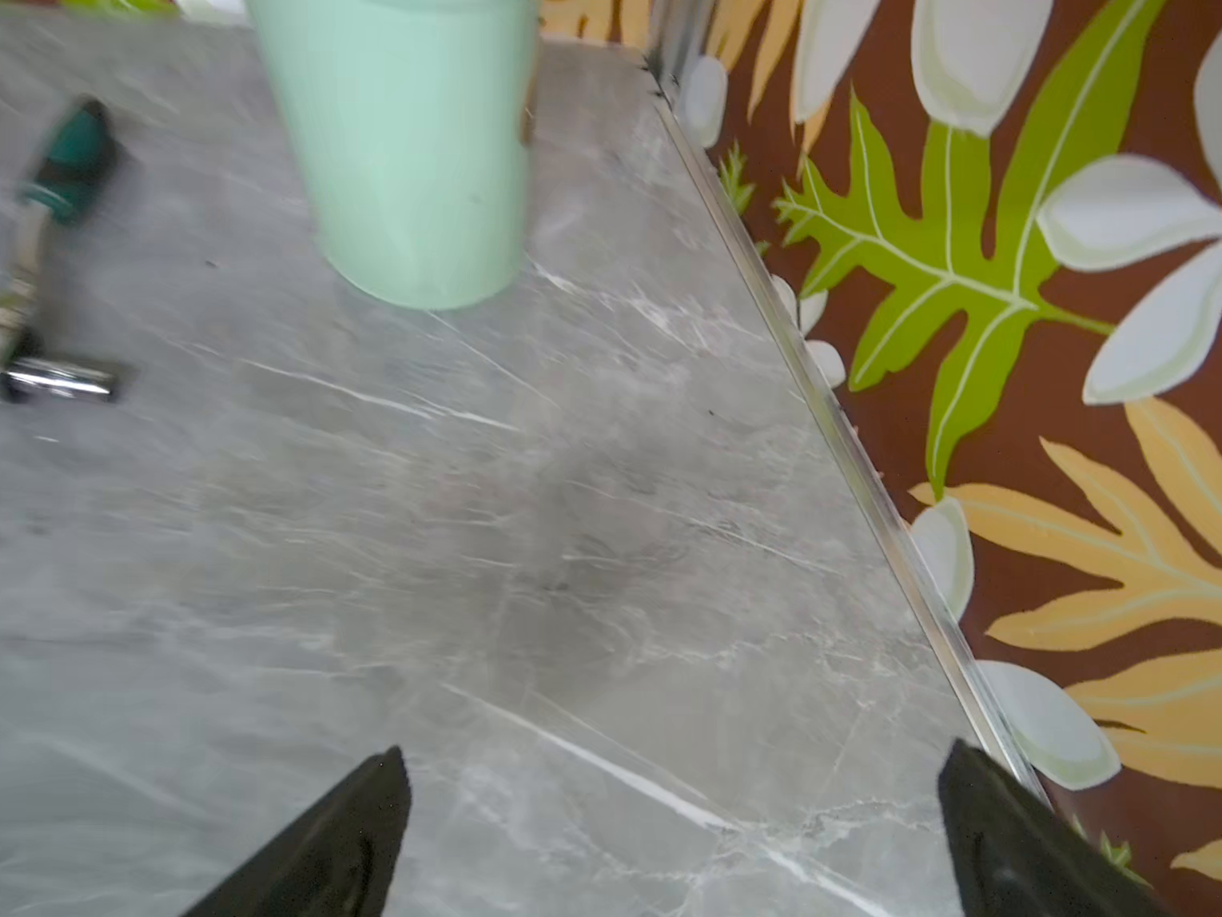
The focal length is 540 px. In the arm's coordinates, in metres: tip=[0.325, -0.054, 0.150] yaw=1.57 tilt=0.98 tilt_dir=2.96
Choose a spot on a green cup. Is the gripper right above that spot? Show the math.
Green cup: pixel (402, 81)
Going straight down, the gripper lands at: (570, 784)
Error right in the picture ≈ -0.091 m
Error up in the picture ≈ 0.201 m
Picture right, in the arm's axes = (cos(yaw), sin(yaw)) = (cos(1.57), sin(1.57)) = (0.001, 1.000)
Picture up, in the arm's axes = (-sin(yaw), cos(yaw)) = (-1.000, 0.001)
Move = error right × picture right + error up × picture up = -0.091 × (0.001, 1.000) + 0.201 × (-1.000, 0.001) = (-0.201, -0.091) m
Target = tip + move = (0.325, -0.054) + (-0.201, -0.091) = (0.124, -0.145) m
Length of the move = √((-0.201)² + (-0.091)²) = 0.221 m
Lined up (within 0.02 m)? 0.221 ≥ 0.02, so no
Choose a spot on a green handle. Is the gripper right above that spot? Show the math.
Green handle: pixel (82, 148)
Going straight down, the gripper lands at: (570, 784)
Error right in the picture ≈ -0.243 m
Error up in the picture ≈ 0.231 m
Picture right, in the arm's axes = (cos(yaw), sin(yaw)) = (cos(1.57), sin(1.57)) = (0.001, 1.000)
Picture up, in the arm's axes = (-sin(yaw), cos(yaw)) = (-1.000, 0.001)
Move = error right × picture right + error up × picture up = -0.243 × (0.001, 1.000) + 0.231 × (-1.000, 0.001) = (-0.231, -0.243) m
Target = tip + move = (0.325, -0.054) + (-0.231, -0.243) = (0.094, -0.297) m
Length of the move = √((-0.231)² + (-0.243)²) = 0.335 m
Lined up (within 0.02 m)? 0.335 ≥ 0.02, so no
